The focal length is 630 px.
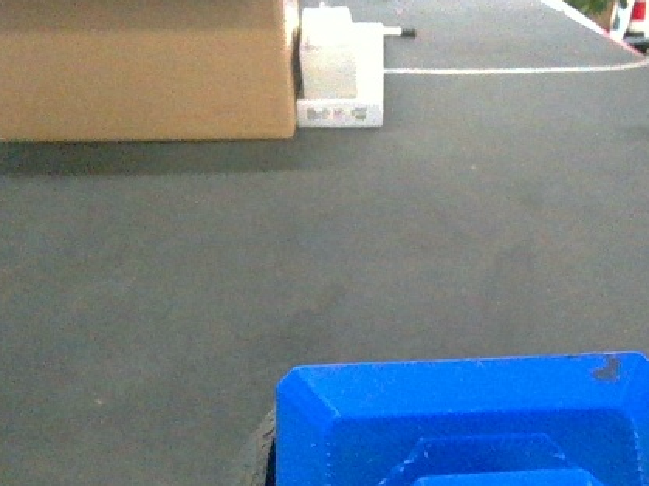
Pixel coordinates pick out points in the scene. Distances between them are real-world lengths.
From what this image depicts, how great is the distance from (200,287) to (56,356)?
0.501 ft

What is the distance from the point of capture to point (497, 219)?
2.561 ft

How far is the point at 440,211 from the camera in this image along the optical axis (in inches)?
31.65

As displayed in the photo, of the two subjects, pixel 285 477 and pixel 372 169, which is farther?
pixel 372 169

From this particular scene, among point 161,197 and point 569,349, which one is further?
point 161,197

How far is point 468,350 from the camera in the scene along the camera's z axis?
568 millimetres

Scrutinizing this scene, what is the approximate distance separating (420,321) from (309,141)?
19.08 inches

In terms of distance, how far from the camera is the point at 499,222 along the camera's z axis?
0.772 metres

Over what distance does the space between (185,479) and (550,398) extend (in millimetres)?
452

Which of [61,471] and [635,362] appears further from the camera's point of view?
[61,471]

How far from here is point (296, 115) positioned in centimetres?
103.8

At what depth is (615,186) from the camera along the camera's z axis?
0.845m

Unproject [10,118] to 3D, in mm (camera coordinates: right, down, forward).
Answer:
(-469, -186, 1020)

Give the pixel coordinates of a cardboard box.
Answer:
(124, 44)

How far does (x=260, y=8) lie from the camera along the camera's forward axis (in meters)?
0.918

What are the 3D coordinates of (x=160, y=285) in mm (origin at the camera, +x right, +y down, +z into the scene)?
(-173, 46, 694)

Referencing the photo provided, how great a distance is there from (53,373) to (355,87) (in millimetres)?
658

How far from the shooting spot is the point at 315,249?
29.04 inches
